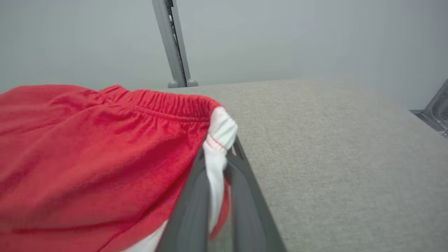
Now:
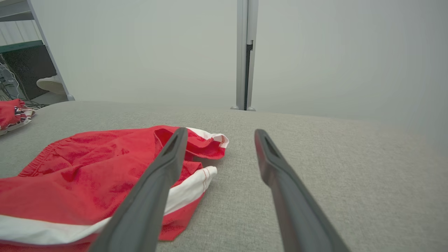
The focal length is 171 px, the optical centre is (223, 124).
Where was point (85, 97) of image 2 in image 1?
out of view
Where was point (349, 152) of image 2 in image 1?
[284, 129]
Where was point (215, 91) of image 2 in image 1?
[142, 67]
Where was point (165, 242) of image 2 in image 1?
out of view
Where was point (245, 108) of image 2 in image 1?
[185, 82]
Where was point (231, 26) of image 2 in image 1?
out of view
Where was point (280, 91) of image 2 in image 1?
[219, 56]
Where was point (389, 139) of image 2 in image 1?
[332, 99]
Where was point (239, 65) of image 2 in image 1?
[163, 29]
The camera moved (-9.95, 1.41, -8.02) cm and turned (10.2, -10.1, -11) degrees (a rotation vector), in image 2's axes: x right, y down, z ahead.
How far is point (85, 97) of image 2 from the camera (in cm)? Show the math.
In image 1: out of view, so can't triangulate
Depth by eye: about 92.6 cm
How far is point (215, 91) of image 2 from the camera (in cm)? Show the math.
In image 1: (142, 67)
Lens distortion: small
Corrected for the turn = (142, 67) rotated by (-10.2, 10.1, 11) degrees = (187, 91)
Shift in x = 187 - 215 = -28 px
Pixels from centre = 187 - 223 = -36 px
Depth = (focal length * move right - pixels from centre * move ahead) / shift = (171 * (-9.95) - (-36) * (-8.02)) / (-28) = (-1701.45 - 288.72) / (-28) = -1990.17 / (-28) = 71.1 cm
